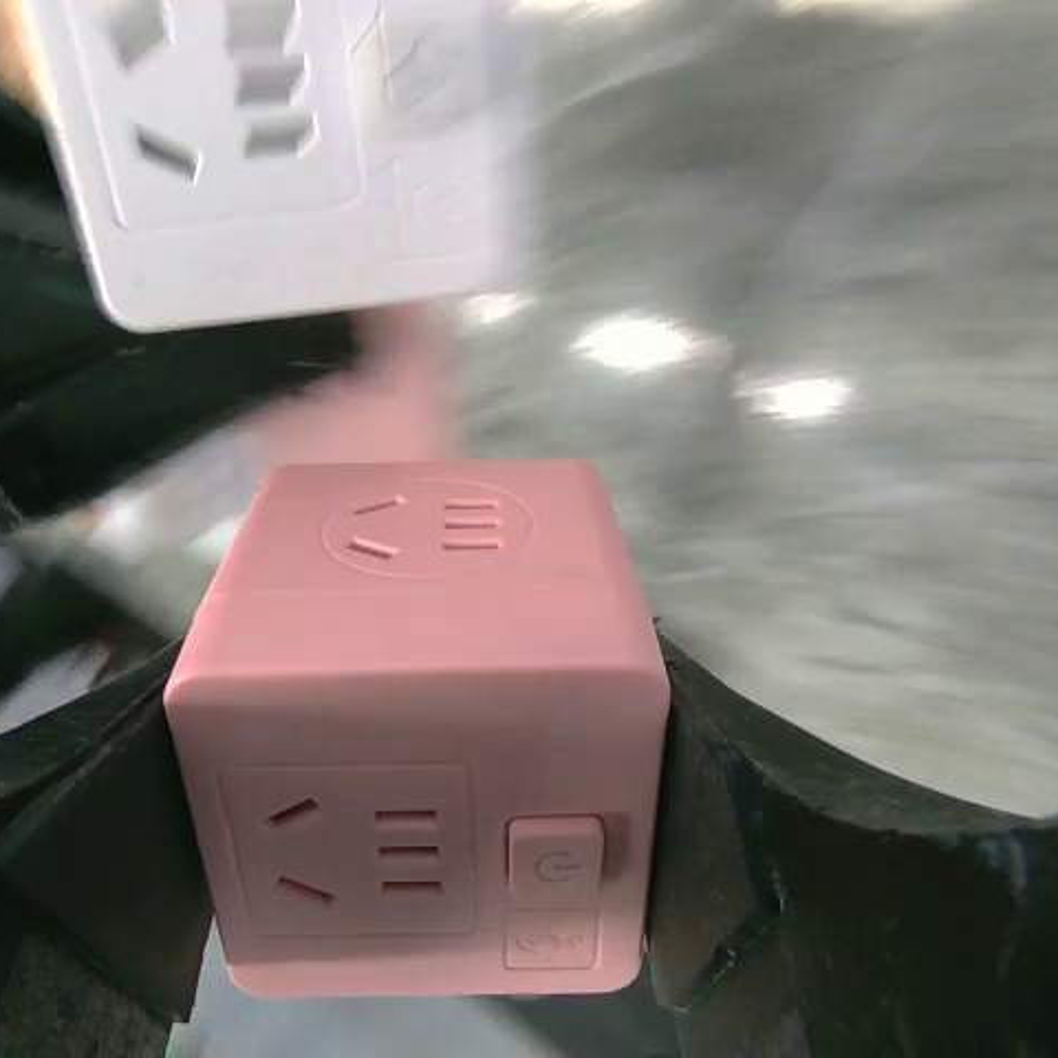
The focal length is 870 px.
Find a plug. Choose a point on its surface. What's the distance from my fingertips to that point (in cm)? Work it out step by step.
Where the fingertips would meet: pixel (431, 632), depth ~ 14.9 cm
Plug: pixel (417, 693), depth ~ 9.6 cm
Ahead = object depth - fingertip depth = 9.6 - 14.9 = -5.3 cm
Right of the fingertips ~ 0.0 cm
Down from the fingertips ~ 0.0 cm
Straight-line distance = sqrt(ahead**2 + right**2 + down**2) = sqrt((-5.3)**2 + 0.0**2 + 0.0**2) = 5.3 cm
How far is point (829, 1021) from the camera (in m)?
0.064
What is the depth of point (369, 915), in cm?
11.3
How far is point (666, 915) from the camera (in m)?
0.107
